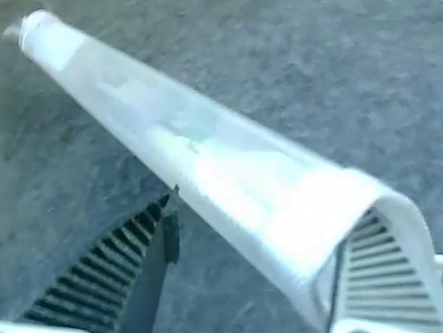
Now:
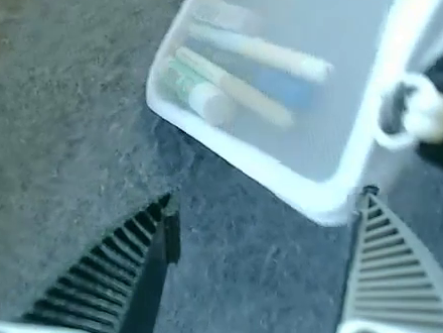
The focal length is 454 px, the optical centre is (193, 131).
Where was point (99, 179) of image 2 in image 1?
[87, 172]
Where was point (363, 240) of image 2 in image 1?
on the gripper
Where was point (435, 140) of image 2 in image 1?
moved
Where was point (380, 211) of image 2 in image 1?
on the gripper
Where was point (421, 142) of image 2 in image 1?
moved
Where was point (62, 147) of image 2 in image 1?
[59, 128]
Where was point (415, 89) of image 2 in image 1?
moved
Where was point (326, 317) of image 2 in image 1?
out of view
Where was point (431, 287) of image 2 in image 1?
on the gripper
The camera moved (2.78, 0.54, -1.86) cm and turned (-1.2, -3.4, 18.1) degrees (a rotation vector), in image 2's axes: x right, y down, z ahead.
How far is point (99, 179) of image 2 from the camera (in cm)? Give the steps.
In image 1: (87, 172)
Lens distortion: small
Corrected for the turn = (87, 172) rotated by (1.2, 3.4, -18.1) degrees = (131, 188)
Parallax in x = 131 - 99 = 32 px
Pixels from centre = 131 - 193 = -62 px
Depth = (focal length * move right - pixels from centre * move ahead) / parallax = (454 * 2.78 - (-62) * (-1.86)) / 32 = (1262.12 - 115.32) / 32 = 1146.8 / 32 = 35.8 cm
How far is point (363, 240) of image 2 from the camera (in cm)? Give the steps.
In image 1: it moves with the camera, so can't triangulate
Depth by eye ~ 10.1 cm
